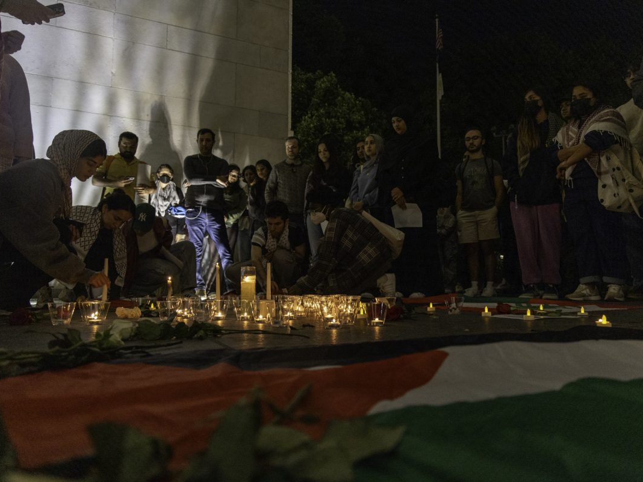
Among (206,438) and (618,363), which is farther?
(618,363)

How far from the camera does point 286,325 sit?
303cm

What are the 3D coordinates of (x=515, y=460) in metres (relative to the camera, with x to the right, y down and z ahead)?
(0.35, 0.40, 0.98)

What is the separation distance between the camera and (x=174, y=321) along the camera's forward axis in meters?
3.12

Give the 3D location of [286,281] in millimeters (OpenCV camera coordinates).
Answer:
(-344, 408, 5392)

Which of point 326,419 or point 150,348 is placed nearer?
point 326,419

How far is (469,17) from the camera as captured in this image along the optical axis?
25.1 metres

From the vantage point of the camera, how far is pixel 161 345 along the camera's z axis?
208cm

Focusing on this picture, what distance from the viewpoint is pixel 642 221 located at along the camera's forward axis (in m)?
5.01

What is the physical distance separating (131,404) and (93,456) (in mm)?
335

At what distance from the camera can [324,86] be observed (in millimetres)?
21627

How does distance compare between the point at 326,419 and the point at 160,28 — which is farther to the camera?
the point at 160,28

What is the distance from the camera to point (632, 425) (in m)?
1.18

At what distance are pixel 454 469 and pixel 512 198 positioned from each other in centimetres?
523

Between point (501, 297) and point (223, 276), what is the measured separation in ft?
11.5

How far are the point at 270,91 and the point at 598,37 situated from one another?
18.8 m

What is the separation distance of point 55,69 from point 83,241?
409cm

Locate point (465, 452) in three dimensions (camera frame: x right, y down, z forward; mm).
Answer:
(256, 377, 958)

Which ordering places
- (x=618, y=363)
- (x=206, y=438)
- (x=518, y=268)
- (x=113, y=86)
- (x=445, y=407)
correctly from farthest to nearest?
(x=113, y=86) → (x=518, y=268) → (x=618, y=363) → (x=445, y=407) → (x=206, y=438)

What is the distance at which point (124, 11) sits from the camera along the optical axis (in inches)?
324

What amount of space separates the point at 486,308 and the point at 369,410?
253 cm

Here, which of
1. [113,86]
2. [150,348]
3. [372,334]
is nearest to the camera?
[150,348]

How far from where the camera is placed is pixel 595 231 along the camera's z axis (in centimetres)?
494
